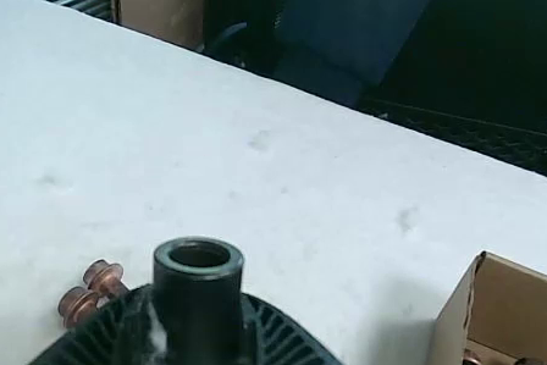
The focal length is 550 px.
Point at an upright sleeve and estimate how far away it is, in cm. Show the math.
Pixel: (198, 288)
Endpoints: (149, 324), (241, 335)
Size in pixels = sqrt((241 - 149)**2 + (335 - 324)**2) = 93 px
Real size ~ 2.1 cm
Depth = focal length * real size / size in pixels = 550 * 2.1 / 93 = 12.4 cm
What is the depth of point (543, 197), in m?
0.399
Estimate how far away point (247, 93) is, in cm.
44.8
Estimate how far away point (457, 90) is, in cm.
61.0
